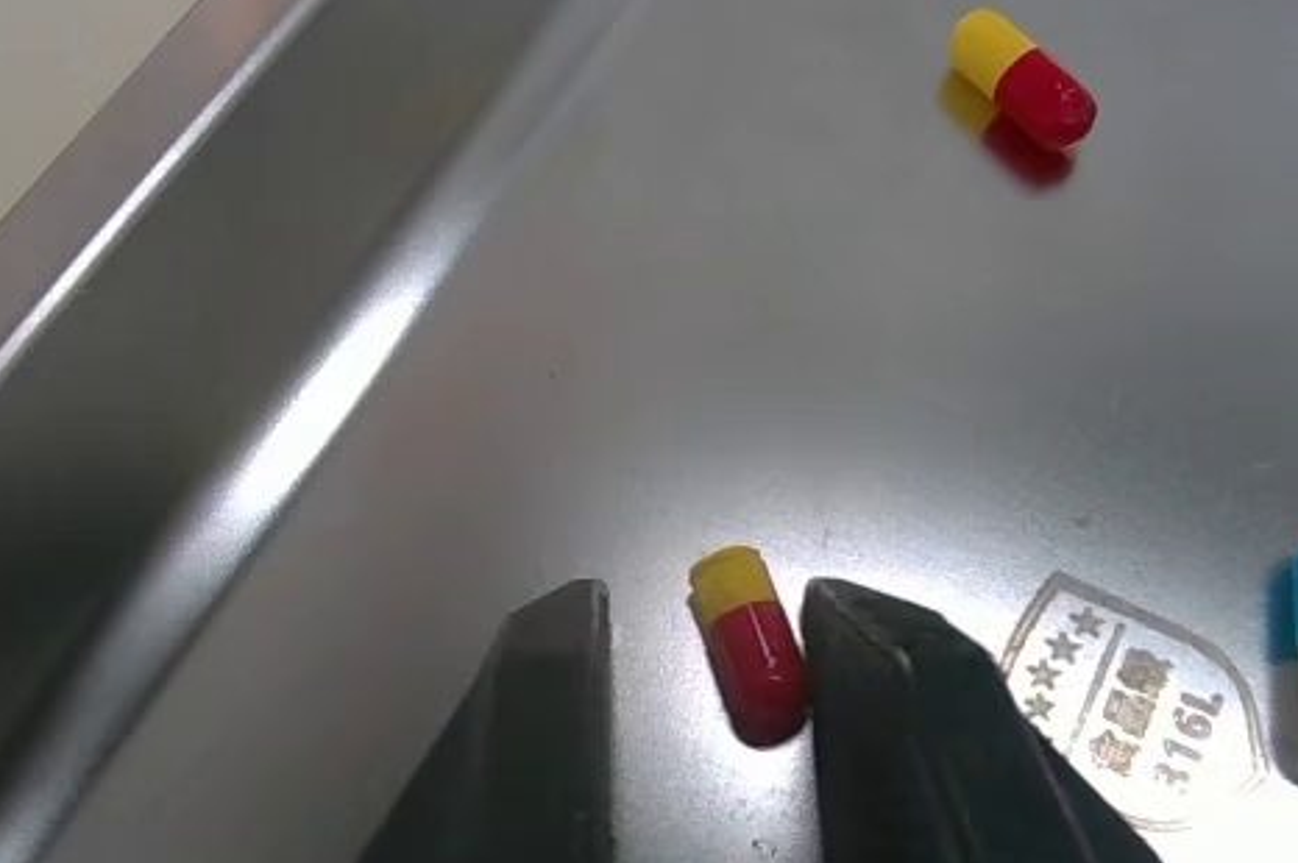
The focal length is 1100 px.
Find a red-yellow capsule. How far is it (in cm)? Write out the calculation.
Position in the image: (750, 647)
Endpoints: (719, 550), (783, 742)
Apparent span = √((783 - 719)² + (742 - 550)²) = 202 px
Real span ≈ 1.9 cm
Depth = focal length × real span / apparent span = 1100 × 1.9 / 202 = 10.3 cm
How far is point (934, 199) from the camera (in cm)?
12.7
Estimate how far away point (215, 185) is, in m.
0.110
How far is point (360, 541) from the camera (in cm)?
10.7
